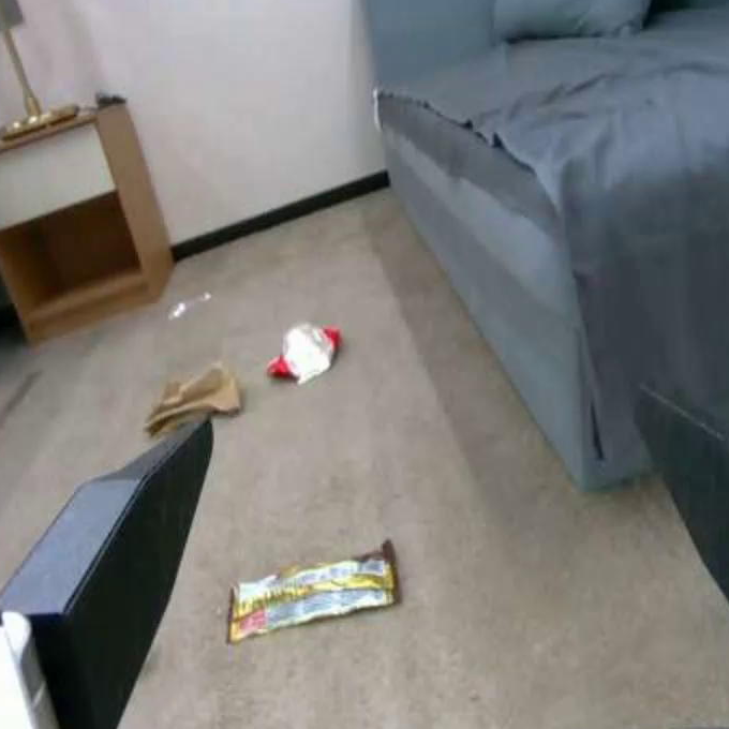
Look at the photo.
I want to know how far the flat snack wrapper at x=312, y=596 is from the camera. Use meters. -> 0.607 m
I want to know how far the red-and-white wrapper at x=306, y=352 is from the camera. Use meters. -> 1.041 m
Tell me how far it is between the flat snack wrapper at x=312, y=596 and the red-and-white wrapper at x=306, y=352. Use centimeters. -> 48.8 cm
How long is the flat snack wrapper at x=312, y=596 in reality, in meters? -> 0.205 m
